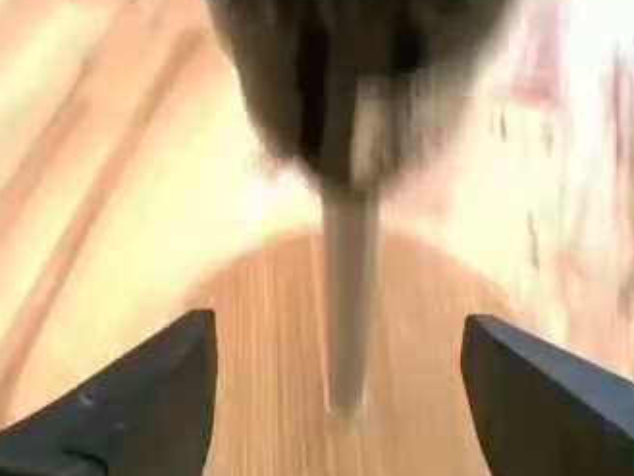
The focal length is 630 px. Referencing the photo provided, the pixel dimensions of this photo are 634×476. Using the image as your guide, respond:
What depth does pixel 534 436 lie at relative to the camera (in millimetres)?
79

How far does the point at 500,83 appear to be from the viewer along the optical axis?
33.4 centimetres

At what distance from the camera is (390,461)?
0.687 ft

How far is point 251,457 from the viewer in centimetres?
20.8

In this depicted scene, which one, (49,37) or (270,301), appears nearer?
(270,301)

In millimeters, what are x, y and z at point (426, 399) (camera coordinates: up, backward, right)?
(-57, -223, 38)

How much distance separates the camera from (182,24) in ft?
1.24

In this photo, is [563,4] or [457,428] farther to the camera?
[563,4]

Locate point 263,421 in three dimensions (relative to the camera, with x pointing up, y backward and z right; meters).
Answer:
(-0.063, -0.216, -0.019)

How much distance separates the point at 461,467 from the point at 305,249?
0.10 meters

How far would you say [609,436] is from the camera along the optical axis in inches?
2.56

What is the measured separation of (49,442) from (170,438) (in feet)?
0.07

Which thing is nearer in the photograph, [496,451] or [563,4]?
[496,451]

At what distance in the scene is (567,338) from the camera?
24.8 centimetres

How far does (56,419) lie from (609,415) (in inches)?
2.34

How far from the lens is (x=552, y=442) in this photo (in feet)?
0.25

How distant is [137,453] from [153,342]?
0.083ft

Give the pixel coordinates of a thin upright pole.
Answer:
(349, 297)
